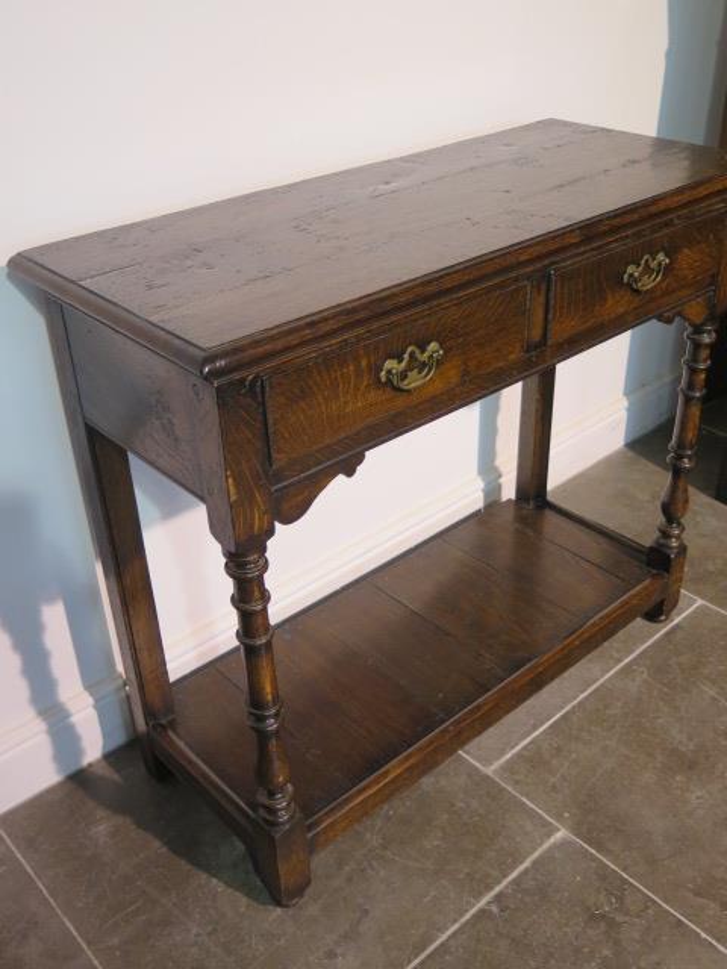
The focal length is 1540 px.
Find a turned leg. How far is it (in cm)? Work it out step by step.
Pixel: (267, 730)
Edges: (246, 548), (288, 903)
Apparent span = sqrt((288 - 246)^2 + (903 - 548)^2) = 357 px
True span ≈ 48.3 cm
Depth = focal length * true span / apparent span = 1540 * 48.3 / 357 = 208.4 cm
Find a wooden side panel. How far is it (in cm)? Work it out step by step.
Pixel: (143, 401)
Edges: (64, 309), (208, 495)
Apparent span = sqrt((208 - 64)^2 + (495 - 309)^2) = 235 px
True span ≈ 29.4 cm
Depth = focal length * true span / apparent span = 1540 * 29.4 / 235 = 192.7 cm
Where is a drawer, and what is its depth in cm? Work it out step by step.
Pixel: (396, 362)
Edges: (268, 432), (526, 311)
Apparent span = sqrt((526 - 268)^2 + (432 - 311)^2) = 285 px
True span ≈ 35.7 cm
Depth = focal length * true span / apparent span = 1540 * 35.7 / 285 = 192.9 cm
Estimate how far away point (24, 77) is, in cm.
199.1
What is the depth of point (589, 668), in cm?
259.0
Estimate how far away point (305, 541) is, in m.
2.60
